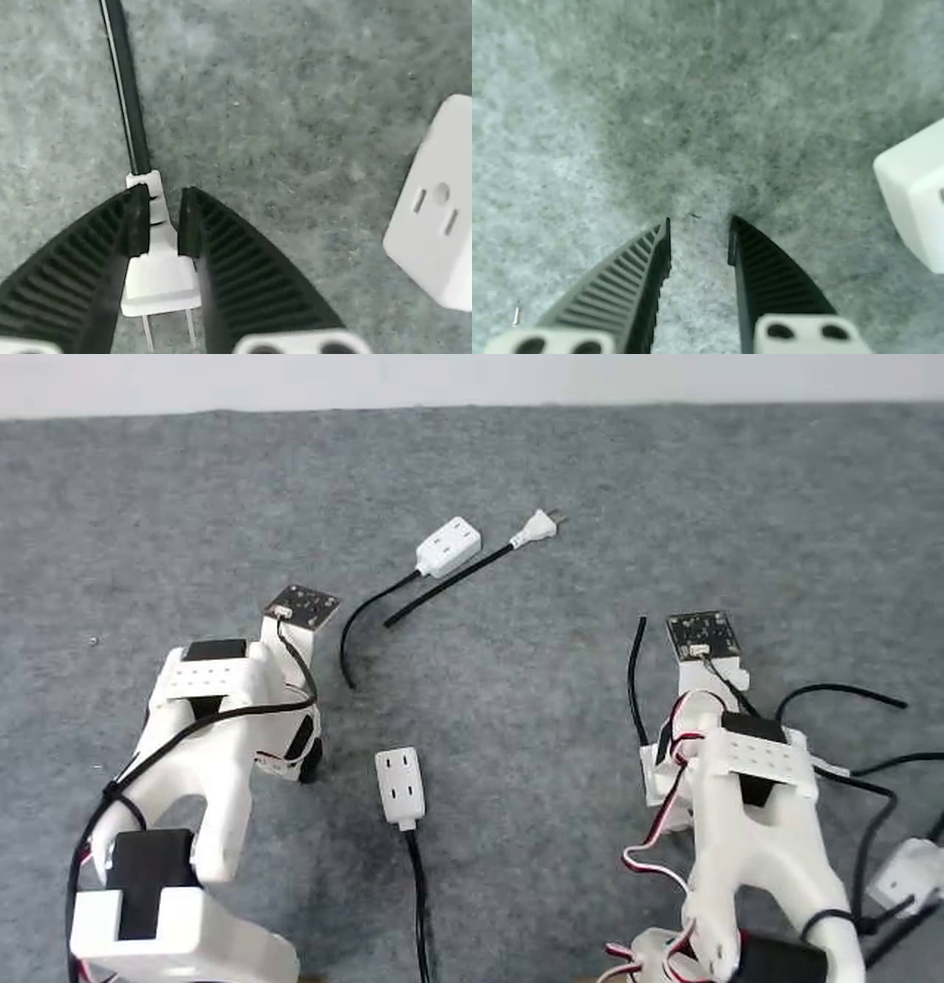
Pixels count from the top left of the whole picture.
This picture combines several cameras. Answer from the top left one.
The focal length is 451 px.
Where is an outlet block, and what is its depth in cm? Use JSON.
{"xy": [447, 208], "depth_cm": 11.3}
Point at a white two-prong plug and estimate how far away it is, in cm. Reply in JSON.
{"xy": [155, 280], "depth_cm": 12.7}
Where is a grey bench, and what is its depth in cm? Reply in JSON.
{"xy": [308, 39], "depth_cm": 11.9}
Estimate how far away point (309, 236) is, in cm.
13.5
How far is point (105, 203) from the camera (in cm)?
11.4
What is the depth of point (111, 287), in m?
0.097
